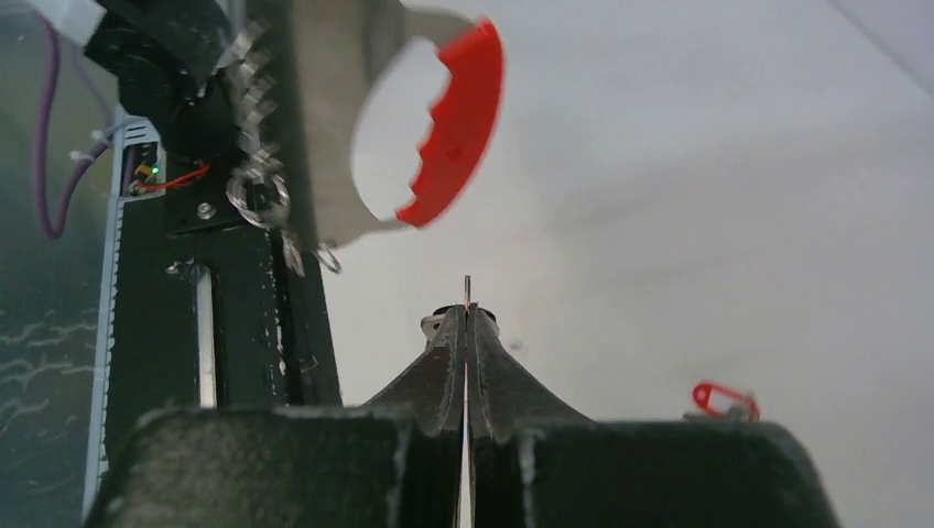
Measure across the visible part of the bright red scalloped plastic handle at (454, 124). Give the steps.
Real size ≈ 2.1 cm
Endpoints: (432, 118), (491, 134)
Apparent size = √((491 - 432)² + (134 - 118)²) = 61 px
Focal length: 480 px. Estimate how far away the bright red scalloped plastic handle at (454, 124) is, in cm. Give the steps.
Distance = focal length × real size / apparent size = 480 × 2.1 / 61 = 16.5 cm
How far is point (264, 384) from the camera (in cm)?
33.7
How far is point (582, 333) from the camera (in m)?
0.37
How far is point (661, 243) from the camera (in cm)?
42.0
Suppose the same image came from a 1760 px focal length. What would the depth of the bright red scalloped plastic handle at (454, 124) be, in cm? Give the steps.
Distance = focal length × real size / apparent size = 1760 × 2.1 / 61 = 60.6 cm
